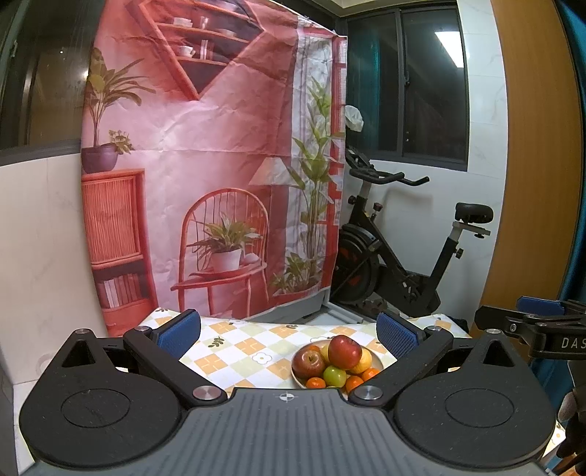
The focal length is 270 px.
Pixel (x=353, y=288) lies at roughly 164 cm from the camera.
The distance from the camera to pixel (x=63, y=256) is 86 cm.
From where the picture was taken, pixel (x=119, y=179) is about 72 cm away.
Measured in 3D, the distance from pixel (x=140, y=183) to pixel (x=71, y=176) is 40 cm.
